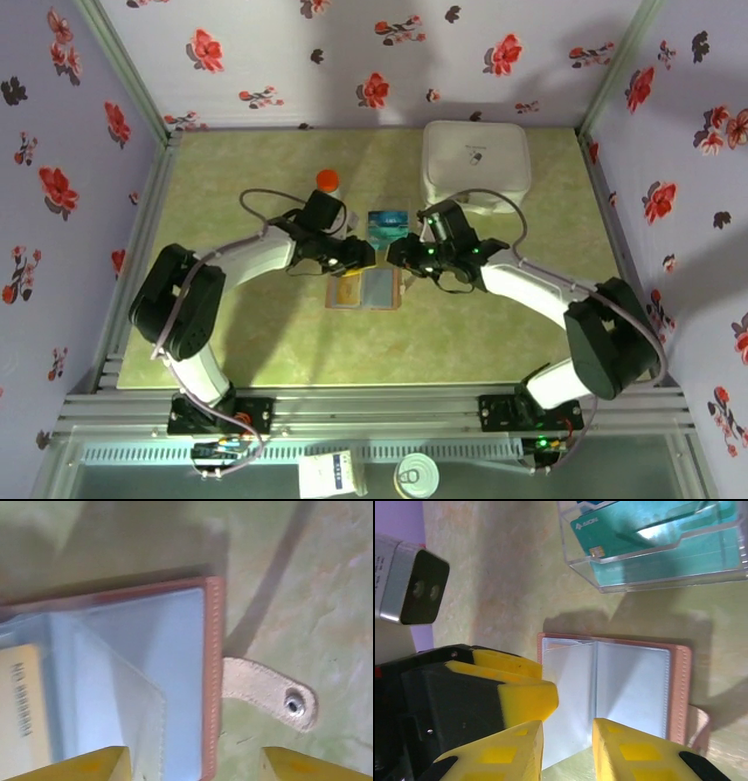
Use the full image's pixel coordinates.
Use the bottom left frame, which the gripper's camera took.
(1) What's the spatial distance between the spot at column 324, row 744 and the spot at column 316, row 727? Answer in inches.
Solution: 1.0 inches
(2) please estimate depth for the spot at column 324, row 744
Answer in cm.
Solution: 29.1 centimetres
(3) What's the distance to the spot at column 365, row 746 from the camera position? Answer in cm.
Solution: 34.6 centimetres
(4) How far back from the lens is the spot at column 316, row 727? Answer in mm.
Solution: 275 millimetres
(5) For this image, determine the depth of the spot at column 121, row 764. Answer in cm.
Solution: 8.8 centimetres
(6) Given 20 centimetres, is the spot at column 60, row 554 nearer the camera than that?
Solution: yep
